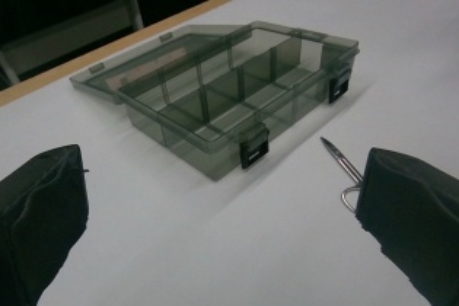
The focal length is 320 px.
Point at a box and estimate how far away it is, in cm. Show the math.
Location: (216, 85)
Endpoints: (142, 129), (346, 39)
Size in the image = √((346 - 142)² + (129 - 39)²) = 223 px
Physical size ≈ 21.8 cm
Depth = focal length × physical size / size in the image = 320 × 21.8 / 223 = 31.3 cm
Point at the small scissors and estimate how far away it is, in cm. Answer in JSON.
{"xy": [334, 150], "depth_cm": 25.3}
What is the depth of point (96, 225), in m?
0.232
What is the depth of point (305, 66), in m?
0.353
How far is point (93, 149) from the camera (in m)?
0.302
